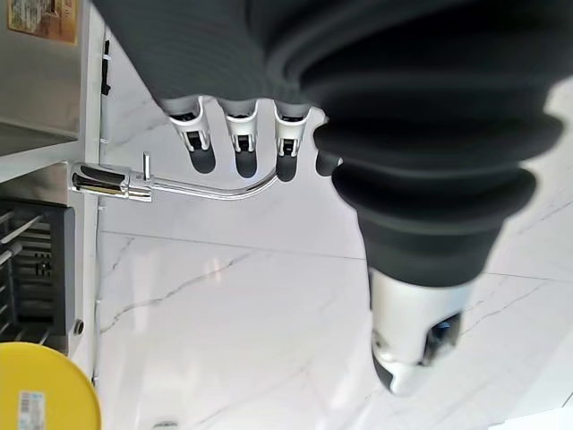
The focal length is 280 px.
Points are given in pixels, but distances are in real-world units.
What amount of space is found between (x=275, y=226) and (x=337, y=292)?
26.2 cm

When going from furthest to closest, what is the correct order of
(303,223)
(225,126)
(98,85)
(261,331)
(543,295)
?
(543,295)
(261,331)
(303,223)
(225,126)
(98,85)

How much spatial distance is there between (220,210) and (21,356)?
1.173 ft

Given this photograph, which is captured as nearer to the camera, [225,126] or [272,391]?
[225,126]

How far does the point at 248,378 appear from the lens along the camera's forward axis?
30.02 inches

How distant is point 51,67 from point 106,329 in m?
0.498

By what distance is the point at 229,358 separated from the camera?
2.363 ft

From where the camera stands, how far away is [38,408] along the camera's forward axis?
29.3cm

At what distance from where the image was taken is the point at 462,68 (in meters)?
0.043

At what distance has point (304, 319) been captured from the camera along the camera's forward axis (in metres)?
0.737

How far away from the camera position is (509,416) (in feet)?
4.390

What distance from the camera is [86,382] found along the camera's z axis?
1.189 ft

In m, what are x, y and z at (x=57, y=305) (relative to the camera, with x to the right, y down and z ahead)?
(-0.327, 0.104, 0.385)

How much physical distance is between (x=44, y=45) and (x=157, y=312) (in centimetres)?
49.7

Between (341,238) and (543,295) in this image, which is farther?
(543,295)

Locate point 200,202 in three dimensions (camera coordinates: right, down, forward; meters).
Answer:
(-0.183, -0.059, 0.552)

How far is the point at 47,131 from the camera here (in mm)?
345

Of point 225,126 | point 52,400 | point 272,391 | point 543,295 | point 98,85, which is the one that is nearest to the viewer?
point 52,400

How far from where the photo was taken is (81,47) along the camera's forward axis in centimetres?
33.5

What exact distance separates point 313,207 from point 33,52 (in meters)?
0.495

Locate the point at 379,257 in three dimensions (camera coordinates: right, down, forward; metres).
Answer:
(0.021, 0.006, 0.067)

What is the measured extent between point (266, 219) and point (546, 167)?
2.712 feet

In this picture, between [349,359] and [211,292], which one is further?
[349,359]
